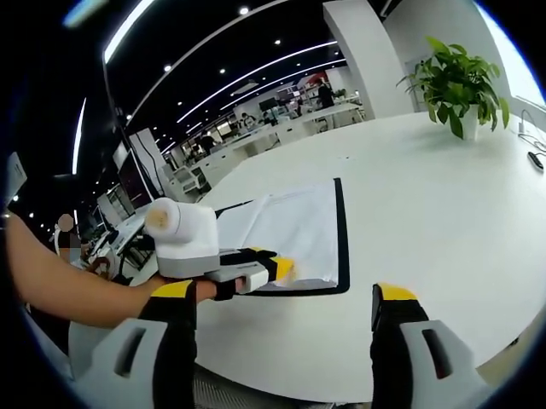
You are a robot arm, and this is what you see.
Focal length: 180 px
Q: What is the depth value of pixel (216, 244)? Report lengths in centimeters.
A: 16.2 centimeters
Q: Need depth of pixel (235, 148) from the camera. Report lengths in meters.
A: 2.708 meters
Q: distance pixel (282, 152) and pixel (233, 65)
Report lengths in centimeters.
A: 437.8 centimeters
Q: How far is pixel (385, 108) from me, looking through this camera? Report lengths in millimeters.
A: 2032 millimeters
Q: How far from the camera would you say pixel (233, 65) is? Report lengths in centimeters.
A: 342.5 centimeters
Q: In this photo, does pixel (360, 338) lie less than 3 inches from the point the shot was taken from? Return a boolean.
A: false
